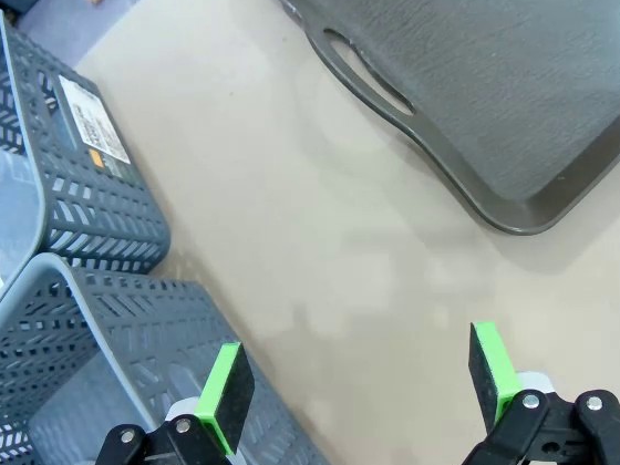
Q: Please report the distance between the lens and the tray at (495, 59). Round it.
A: 23cm
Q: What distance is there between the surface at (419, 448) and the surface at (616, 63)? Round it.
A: 30cm
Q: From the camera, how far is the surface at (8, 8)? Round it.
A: 174cm
